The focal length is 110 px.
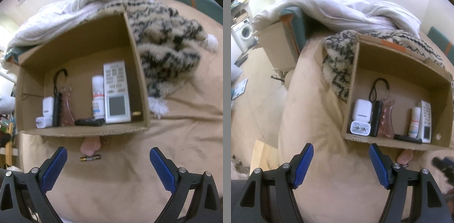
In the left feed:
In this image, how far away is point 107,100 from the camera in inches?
7.43

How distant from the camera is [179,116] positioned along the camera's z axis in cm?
16.9

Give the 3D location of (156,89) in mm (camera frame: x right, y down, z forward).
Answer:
(85, -43, 185)

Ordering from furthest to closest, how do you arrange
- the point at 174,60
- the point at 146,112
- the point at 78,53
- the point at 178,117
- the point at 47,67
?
1. the point at 47,67
2. the point at 78,53
3. the point at 178,117
4. the point at 174,60
5. the point at 146,112

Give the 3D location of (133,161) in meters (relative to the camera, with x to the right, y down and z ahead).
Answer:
(0.039, 0.089, 0.171)

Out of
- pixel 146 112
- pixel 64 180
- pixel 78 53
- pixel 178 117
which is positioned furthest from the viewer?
pixel 78 53

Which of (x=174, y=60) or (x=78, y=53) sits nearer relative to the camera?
(x=174, y=60)

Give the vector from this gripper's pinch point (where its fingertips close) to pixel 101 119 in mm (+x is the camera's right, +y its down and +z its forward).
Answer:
(-15, -32, 54)

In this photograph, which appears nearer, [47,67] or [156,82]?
[156,82]

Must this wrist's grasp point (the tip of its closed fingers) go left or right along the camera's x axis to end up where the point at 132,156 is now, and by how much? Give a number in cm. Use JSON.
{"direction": "right", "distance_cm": 4.0}

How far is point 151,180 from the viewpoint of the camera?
0.484ft

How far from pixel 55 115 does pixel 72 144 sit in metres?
0.085

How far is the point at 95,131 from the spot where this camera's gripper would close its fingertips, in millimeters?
30

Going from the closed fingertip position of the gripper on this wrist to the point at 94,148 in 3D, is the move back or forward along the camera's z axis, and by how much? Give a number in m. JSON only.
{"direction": "forward", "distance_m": 0.060}

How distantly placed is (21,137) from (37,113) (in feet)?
0.592

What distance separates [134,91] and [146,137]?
0.089 meters

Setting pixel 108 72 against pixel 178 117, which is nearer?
pixel 178 117

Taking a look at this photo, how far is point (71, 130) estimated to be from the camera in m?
0.166

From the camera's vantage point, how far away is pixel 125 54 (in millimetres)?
210

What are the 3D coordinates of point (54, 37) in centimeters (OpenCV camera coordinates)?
(-10.6, -14.7, 14.4)

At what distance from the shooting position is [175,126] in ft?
0.549

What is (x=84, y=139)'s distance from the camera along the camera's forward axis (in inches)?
8.42

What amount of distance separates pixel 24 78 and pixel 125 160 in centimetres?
31.8

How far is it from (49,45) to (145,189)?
1.116 feet

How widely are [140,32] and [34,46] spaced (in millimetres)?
601

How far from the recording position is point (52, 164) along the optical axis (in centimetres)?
7.2

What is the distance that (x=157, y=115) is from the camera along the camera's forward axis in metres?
0.180
